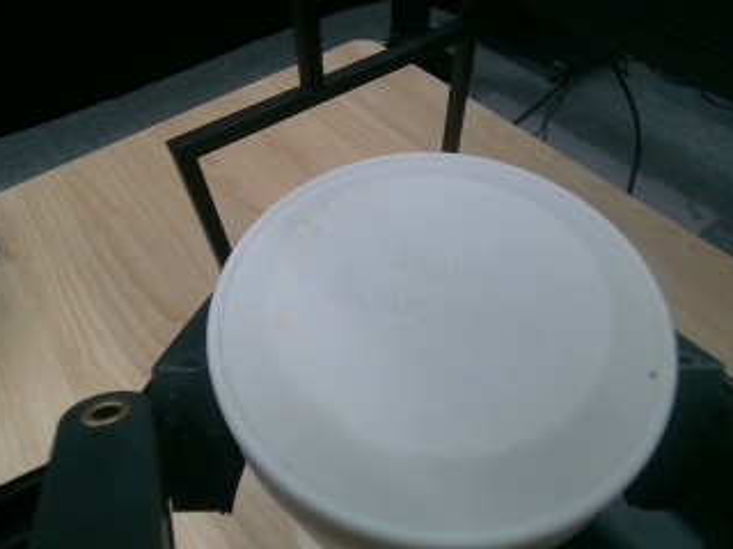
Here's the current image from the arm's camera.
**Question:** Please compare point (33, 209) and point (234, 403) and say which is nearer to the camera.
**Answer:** point (234, 403)

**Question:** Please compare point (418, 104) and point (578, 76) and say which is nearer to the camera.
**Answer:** point (418, 104)

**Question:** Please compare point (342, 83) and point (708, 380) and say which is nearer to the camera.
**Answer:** point (708, 380)

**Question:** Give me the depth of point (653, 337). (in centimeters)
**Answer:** 7.1

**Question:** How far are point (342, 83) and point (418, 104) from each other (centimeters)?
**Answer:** 23.9

